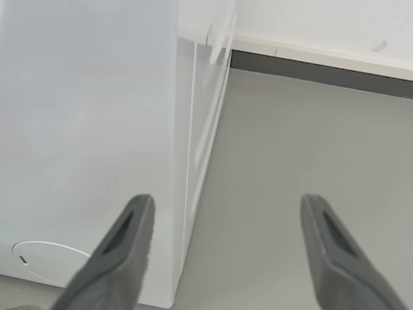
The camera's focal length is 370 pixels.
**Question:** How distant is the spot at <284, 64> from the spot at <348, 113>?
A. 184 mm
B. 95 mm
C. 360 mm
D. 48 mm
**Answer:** A

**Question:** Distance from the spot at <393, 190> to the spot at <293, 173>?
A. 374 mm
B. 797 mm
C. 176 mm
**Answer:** C

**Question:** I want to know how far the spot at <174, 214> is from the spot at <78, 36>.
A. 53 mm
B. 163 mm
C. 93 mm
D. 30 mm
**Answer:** B

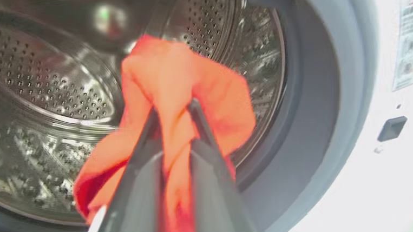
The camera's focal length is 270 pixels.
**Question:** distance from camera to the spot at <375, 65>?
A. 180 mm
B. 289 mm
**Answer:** A

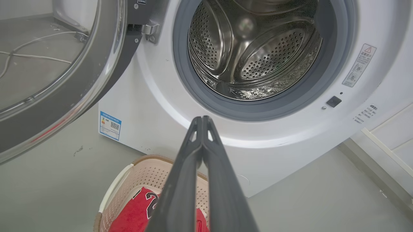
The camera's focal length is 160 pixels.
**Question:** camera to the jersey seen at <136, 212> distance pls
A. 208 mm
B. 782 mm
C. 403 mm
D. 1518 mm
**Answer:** C

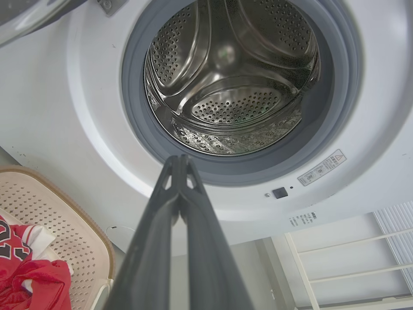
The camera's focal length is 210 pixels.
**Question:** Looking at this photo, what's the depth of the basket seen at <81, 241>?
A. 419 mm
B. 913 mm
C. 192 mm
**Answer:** A

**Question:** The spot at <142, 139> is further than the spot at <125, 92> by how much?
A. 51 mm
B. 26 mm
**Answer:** A

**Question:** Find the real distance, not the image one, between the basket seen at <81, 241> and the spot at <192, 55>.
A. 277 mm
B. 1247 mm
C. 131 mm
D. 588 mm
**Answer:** D

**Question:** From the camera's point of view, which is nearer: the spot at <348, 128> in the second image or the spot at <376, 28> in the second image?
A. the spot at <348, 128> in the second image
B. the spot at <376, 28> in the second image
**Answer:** B

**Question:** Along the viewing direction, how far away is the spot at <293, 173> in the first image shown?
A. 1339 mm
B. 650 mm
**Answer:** B

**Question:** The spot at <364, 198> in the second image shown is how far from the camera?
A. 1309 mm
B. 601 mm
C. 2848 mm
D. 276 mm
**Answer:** D

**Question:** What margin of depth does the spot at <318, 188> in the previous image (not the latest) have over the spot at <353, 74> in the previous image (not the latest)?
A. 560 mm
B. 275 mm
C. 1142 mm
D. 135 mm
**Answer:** A

